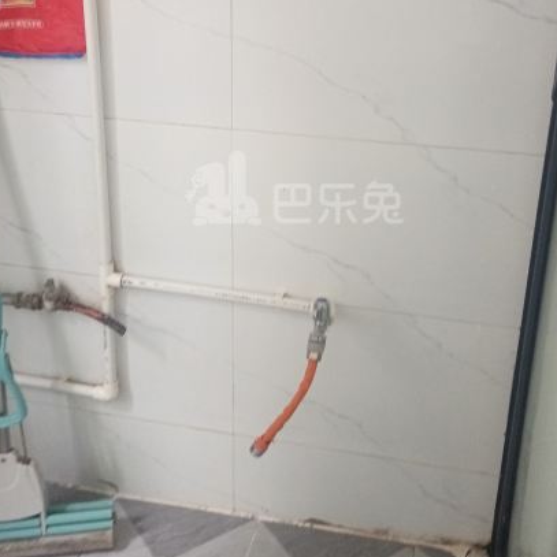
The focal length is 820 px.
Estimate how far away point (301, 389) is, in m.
1.359
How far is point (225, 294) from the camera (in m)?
1.415
